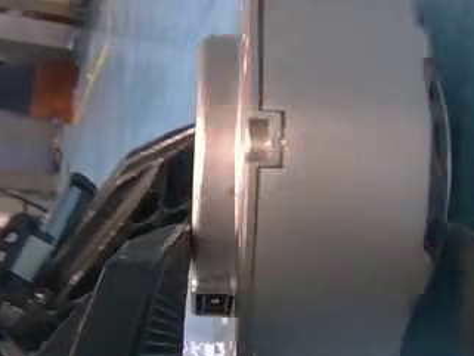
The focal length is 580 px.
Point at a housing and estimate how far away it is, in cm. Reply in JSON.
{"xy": [325, 167], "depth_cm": 8.7}
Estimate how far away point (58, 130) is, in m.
1.034
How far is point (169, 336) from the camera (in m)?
0.083
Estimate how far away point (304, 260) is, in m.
0.089
